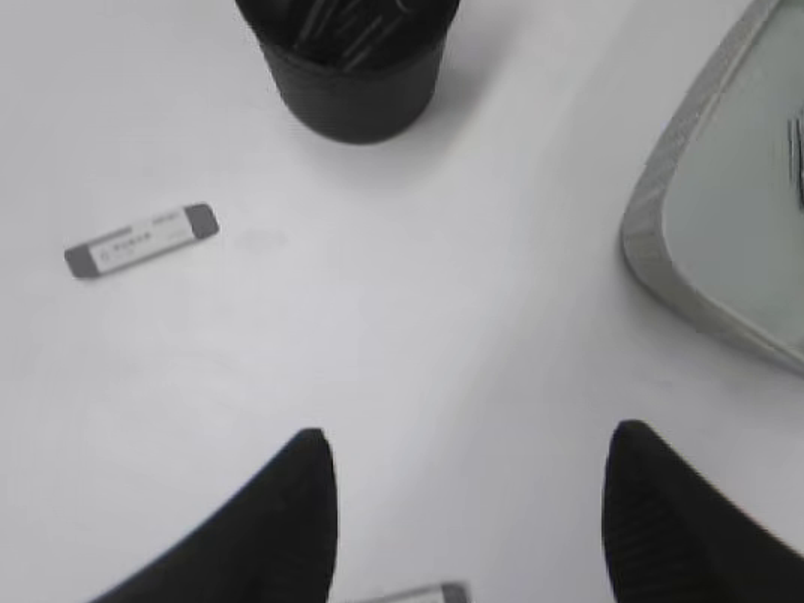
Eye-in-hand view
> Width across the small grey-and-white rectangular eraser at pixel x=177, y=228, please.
1.7 cm
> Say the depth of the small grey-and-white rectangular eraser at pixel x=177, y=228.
33.7 cm
